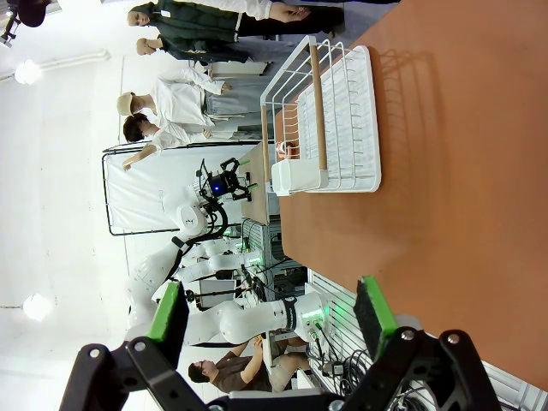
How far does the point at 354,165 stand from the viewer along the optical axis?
2.209 feet

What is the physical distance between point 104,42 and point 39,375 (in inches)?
185.88

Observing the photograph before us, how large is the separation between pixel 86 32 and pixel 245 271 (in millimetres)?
3590

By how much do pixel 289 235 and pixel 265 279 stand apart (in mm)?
1139

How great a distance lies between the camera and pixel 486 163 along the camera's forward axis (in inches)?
13.94

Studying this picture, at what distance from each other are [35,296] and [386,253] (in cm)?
473.4

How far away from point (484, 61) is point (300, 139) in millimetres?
775

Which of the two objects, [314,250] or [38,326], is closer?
[314,250]

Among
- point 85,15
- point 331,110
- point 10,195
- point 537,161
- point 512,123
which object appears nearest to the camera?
point 537,161

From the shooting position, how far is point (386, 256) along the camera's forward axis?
618 mm

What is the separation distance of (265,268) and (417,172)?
188.5 centimetres

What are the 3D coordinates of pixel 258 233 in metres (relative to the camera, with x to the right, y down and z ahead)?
(-0.132, 0.175, 2.489)

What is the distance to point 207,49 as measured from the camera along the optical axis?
1936mm

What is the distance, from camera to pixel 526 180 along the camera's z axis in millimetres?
290

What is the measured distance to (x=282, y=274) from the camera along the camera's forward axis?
8.116 ft

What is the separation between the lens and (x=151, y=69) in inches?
146.23

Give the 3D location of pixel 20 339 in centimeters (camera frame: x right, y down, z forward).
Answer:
(-388.4, 195.3, 326.9)

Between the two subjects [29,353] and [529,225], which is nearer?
[529,225]

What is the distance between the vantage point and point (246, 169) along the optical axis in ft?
8.942

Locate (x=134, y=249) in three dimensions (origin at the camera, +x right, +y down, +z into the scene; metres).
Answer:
(-1.900, 0.514, 3.881)

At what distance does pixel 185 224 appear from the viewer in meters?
0.972

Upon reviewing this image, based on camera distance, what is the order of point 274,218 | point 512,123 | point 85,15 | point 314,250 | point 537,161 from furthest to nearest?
point 85,15, point 274,218, point 314,250, point 512,123, point 537,161

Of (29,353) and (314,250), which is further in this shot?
(29,353)
